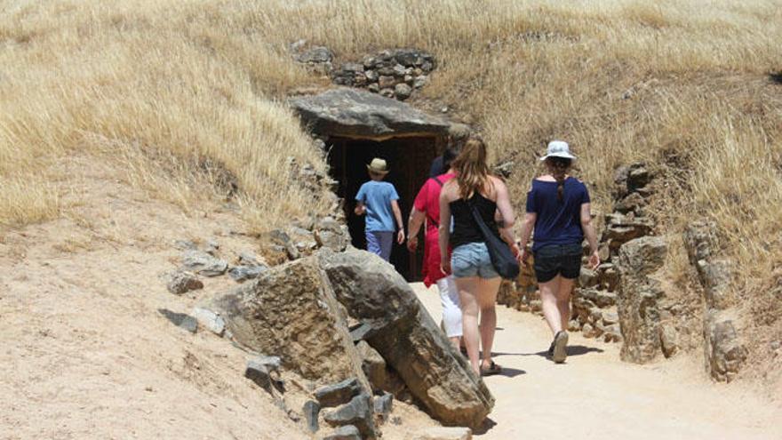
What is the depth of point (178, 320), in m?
5.523
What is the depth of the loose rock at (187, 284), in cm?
620.7
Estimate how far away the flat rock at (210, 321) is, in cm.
570.7
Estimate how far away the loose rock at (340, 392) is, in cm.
535.2
